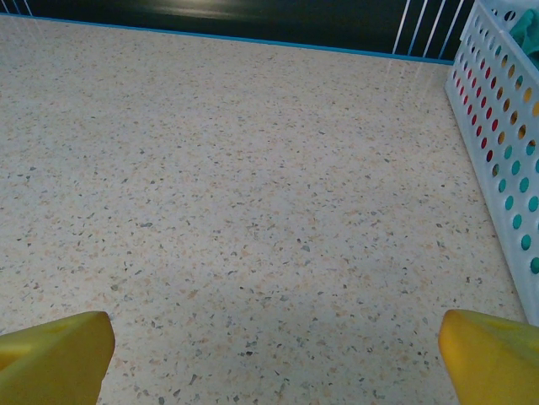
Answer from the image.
What's the distance from the claw tips to the teal cloth located at (525,33)? Answer in a sentence.
The teal cloth located at (525,33) is 31.1 centimetres away.
